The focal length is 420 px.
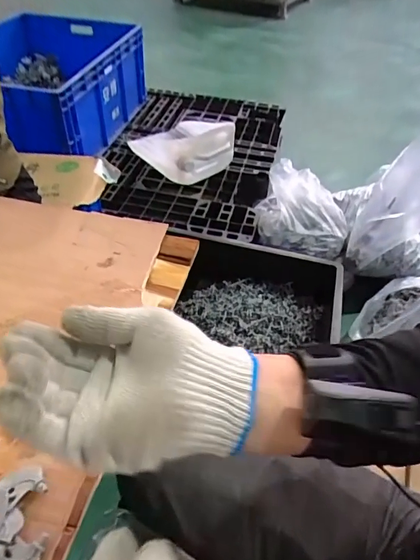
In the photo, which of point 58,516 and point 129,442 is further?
point 58,516

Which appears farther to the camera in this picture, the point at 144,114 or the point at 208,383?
the point at 144,114

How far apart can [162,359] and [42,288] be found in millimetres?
342

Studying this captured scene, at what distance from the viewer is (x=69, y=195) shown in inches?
51.47

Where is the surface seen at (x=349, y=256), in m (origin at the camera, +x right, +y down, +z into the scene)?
(0.412, -0.070, 1.240)

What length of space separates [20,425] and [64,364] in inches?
2.42

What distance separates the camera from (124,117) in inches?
70.06

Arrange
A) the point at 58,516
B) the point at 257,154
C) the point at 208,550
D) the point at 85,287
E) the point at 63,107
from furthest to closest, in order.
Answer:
the point at 257,154 > the point at 63,107 > the point at 85,287 > the point at 208,550 > the point at 58,516

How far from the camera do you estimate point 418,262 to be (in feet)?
4.175

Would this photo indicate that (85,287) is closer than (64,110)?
Yes

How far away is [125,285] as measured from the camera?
0.553 metres

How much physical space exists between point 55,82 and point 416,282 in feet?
5.795

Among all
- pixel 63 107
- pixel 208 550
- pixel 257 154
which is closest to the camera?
pixel 208 550

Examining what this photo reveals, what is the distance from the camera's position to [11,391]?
239 millimetres

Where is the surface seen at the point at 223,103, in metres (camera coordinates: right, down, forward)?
(0.066, -0.867, 2.064)

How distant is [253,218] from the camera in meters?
1.415

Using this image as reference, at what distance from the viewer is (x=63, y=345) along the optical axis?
30.0cm

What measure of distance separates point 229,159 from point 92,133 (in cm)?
51.3

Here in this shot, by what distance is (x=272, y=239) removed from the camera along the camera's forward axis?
1.274 metres

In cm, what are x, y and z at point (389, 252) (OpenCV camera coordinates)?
(52.4, -8.1, 122.7)

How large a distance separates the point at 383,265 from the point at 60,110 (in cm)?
110.9

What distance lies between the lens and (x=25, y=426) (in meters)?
0.241

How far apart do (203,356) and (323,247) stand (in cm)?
100.9
